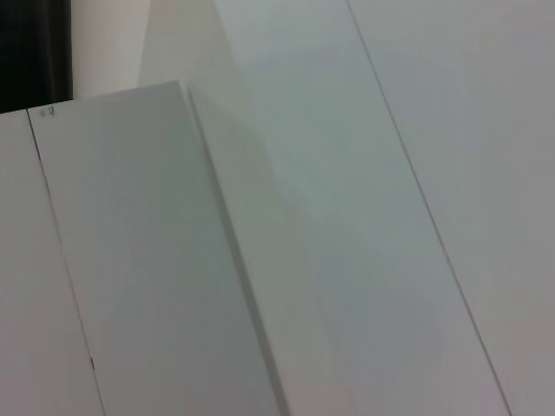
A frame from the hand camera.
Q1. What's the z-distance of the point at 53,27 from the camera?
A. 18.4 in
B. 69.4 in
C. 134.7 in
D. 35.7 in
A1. C. 134.7 in

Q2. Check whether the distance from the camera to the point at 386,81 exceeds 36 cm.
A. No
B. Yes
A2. B. Yes

